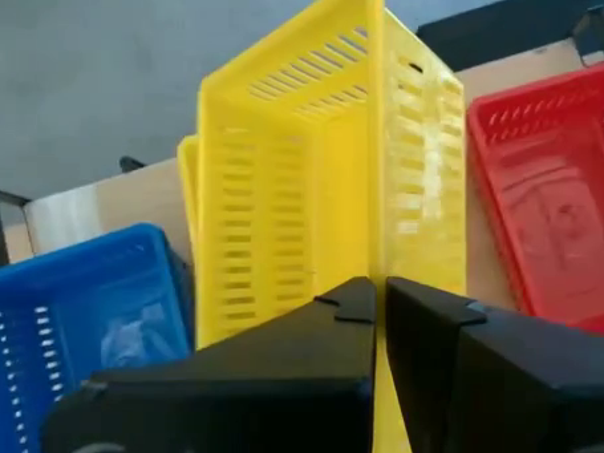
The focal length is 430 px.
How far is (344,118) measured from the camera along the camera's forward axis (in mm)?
198

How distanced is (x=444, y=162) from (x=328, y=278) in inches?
3.14

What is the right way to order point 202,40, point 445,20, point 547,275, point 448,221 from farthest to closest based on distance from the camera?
point 202,40, point 445,20, point 547,275, point 448,221

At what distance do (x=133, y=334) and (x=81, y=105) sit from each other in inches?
50.38

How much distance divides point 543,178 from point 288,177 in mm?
176

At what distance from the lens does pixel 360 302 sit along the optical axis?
0.079m

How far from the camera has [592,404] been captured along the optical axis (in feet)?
0.109

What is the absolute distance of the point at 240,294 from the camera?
0.620ft

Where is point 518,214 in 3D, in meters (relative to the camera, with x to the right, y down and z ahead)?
(0.141, -0.008, 0.268)

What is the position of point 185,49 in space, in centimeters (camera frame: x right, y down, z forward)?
(-35.2, -53.6, 133.8)

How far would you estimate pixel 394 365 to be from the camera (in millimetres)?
83

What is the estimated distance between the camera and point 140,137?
4.290 ft

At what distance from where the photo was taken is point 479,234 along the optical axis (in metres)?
0.276

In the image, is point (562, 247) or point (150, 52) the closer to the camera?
point (562, 247)

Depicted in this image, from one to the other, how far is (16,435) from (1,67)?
1509mm

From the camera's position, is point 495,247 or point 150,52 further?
point 150,52

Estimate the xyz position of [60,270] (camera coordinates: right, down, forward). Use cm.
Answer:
(-13.4, 2.5, 25.0)

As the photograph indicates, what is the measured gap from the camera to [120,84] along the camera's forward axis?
1.344 m

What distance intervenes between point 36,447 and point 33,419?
0.015 meters

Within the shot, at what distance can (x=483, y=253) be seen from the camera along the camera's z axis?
27.3 cm

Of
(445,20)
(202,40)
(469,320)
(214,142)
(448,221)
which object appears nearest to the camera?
(469,320)

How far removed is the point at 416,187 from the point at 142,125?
1.317 metres

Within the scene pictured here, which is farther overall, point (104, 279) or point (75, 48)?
point (75, 48)
